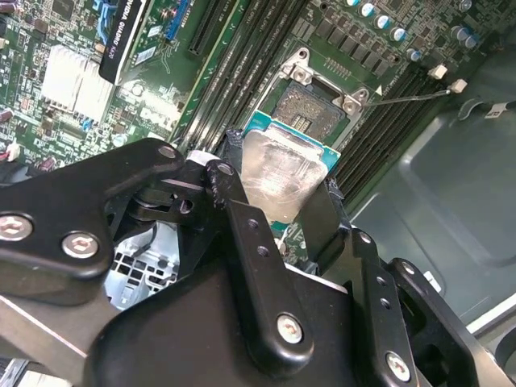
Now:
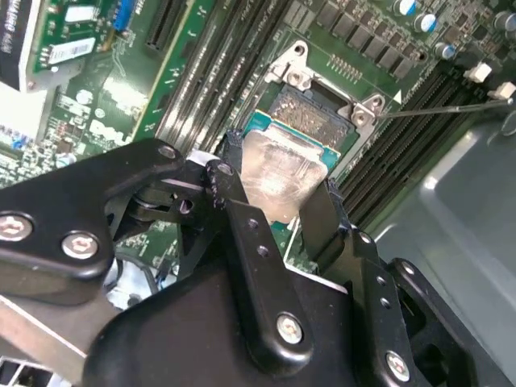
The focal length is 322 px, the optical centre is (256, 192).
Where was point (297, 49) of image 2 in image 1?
[301, 53]
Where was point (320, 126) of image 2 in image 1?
[319, 113]
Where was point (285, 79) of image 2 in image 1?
[291, 76]
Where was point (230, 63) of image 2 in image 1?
[251, 64]
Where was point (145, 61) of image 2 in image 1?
[187, 62]
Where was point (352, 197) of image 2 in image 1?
[344, 172]
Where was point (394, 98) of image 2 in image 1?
[376, 91]
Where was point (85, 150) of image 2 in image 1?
[135, 131]
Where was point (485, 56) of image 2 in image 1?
[445, 59]
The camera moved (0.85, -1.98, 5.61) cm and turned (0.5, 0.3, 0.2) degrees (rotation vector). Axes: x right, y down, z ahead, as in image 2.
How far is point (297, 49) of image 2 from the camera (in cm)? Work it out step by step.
Same point in image 1: (301, 53)
Lens distortion: small
Corrected for the turn = (301, 53) rotated by (-0.5, -0.3, -0.2) degrees = (299, 56)
Shift in y = 56 - 49 = 7 px, too small to triangulate
Depth ≈ 17.2 cm
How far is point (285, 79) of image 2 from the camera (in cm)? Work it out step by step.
Same point in image 1: (291, 76)
Lens distortion: small
Corrected for the turn = (291, 76) rotated by (-0.5, -0.3, -0.2) degrees = (289, 79)
Shift in x = 289 - 285 = 4 px, too small to triangulate
Depth ≈ 17.4 cm
